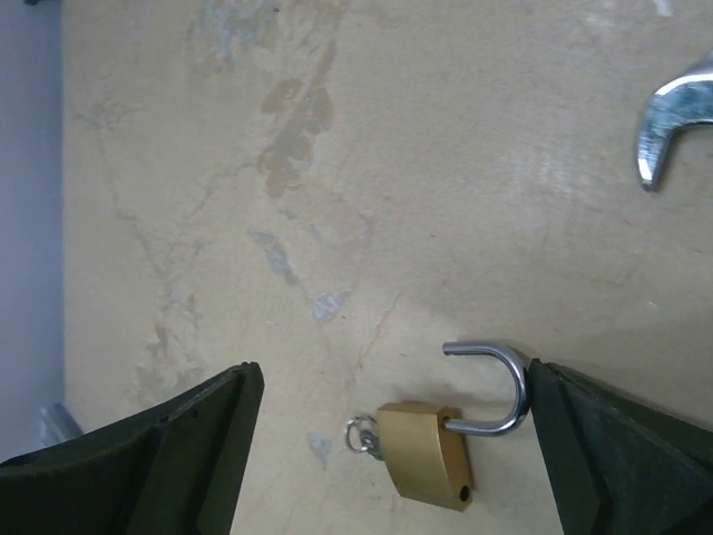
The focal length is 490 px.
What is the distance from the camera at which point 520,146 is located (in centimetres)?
14.7

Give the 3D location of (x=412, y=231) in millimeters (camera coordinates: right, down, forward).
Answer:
(21, -13, 179)

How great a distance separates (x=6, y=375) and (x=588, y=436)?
1.794 ft

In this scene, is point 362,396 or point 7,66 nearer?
point 362,396

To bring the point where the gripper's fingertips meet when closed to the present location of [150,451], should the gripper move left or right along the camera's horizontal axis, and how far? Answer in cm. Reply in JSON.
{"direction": "left", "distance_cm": 4.6}

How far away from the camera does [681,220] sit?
0.118 metres

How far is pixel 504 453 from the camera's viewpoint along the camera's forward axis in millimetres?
162

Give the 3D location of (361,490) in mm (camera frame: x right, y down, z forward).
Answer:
(3, 100, 215)

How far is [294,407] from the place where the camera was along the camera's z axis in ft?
0.790

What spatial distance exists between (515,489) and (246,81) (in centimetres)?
21.2

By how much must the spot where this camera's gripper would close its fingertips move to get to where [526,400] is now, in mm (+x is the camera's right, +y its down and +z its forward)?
(43, 15, 3)

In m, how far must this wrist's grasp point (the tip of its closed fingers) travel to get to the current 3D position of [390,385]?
0.052

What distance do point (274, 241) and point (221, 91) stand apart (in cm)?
8.4

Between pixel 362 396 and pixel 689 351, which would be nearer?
pixel 689 351

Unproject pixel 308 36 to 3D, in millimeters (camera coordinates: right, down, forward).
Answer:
(-20, -97, 207)

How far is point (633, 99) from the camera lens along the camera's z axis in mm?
123

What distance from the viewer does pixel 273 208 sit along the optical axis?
0.235m

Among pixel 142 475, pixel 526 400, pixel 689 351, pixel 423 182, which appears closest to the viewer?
pixel 142 475

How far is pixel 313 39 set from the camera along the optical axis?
8.06 inches

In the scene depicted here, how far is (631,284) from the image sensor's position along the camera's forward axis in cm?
12.8

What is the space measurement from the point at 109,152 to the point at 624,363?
352mm

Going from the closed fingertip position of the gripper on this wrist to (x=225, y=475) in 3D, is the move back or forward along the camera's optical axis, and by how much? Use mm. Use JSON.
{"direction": "back", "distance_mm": 32}

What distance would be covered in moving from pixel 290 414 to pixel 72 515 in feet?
0.608

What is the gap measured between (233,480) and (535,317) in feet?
0.324

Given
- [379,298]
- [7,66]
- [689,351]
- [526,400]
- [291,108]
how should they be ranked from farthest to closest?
1. [7,66]
2. [291,108]
3. [379,298]
4. [526,400]
5. [689,351]

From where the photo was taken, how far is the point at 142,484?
0.079 m

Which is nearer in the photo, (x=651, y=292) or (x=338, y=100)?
(x=651, y=292)
